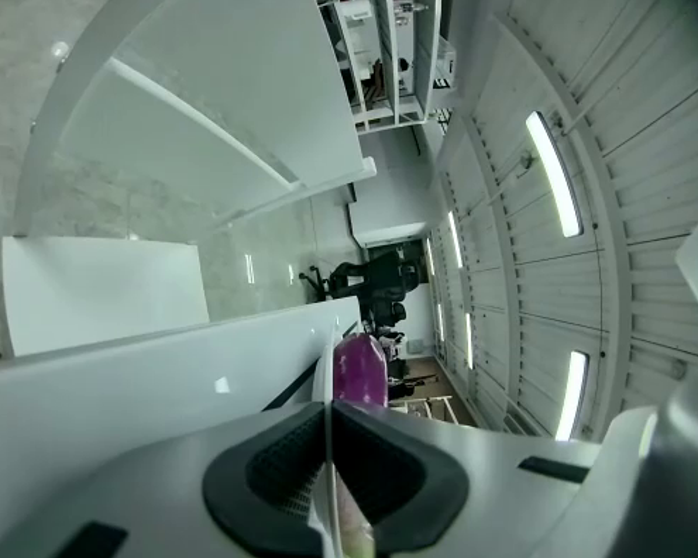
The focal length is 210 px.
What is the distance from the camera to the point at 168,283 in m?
0.325

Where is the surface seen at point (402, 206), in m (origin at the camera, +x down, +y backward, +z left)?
(-1.673, -4.823, -1.239)

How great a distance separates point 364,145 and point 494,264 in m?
4.036

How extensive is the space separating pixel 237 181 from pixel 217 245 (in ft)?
3.434

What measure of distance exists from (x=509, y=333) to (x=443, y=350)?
1.946 metres

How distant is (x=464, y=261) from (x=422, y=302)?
4.063ft

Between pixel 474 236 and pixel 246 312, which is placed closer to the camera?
pixel 246 312

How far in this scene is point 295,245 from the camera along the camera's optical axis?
6.821 feet

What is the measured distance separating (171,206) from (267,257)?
2.850ft

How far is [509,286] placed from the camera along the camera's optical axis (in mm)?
2763

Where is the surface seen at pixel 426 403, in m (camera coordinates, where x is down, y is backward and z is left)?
(2.268, -3.490, -1.484)

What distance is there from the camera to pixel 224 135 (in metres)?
0.173

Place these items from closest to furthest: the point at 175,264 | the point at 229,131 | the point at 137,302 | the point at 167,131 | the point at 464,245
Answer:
the point at 167,131
the point at 229,131
the point at 137,302
the point at 175,264
the point at 464,245

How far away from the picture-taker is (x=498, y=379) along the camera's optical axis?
314.3cm

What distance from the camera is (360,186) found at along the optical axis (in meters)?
4.990

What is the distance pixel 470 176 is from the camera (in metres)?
3.490

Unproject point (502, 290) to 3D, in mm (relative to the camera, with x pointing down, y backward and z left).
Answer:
(148, -3119, -2487)

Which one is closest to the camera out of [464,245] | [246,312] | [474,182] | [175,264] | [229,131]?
[229,131]

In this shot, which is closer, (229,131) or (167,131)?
(167,131)

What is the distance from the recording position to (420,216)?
473.8cm

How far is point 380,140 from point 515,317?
4833mm

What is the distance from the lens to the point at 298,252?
2121 mm
